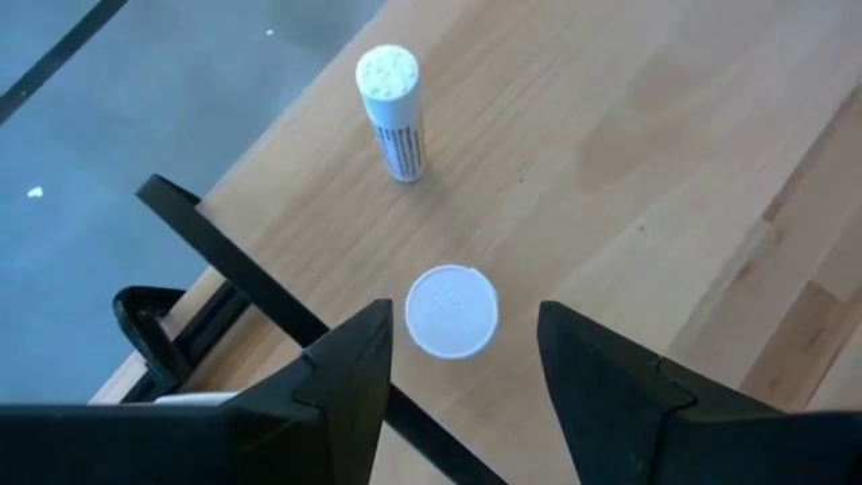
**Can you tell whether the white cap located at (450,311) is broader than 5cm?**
Nope

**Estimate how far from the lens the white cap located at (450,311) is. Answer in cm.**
12.3cm

